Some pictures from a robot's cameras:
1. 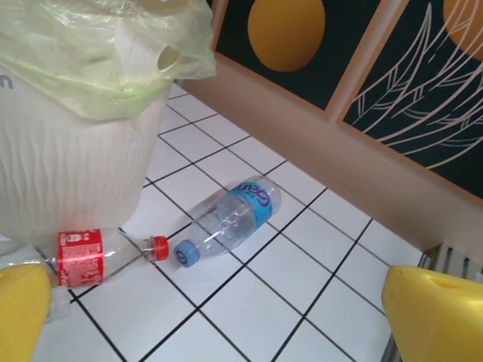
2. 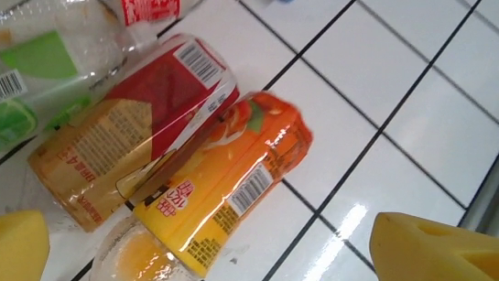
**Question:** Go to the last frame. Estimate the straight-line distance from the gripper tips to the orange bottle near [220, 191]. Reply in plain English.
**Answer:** About 13.5 cm straight-line.

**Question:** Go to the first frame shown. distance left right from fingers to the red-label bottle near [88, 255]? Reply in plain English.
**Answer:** My estimate is 13.5 cm to the left.

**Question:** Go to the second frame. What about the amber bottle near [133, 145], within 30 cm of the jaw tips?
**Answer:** Yes

